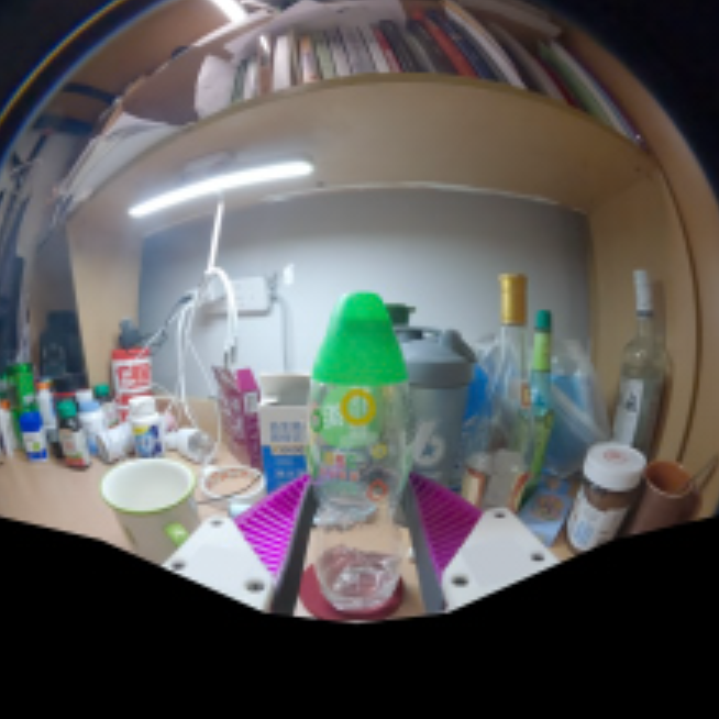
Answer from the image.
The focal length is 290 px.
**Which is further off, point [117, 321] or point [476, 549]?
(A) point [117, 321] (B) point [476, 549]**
(A)

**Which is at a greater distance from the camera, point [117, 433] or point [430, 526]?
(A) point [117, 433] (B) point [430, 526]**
(A)

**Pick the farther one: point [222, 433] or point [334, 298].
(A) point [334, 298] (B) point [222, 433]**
(A)

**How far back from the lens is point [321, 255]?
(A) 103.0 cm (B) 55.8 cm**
(B)

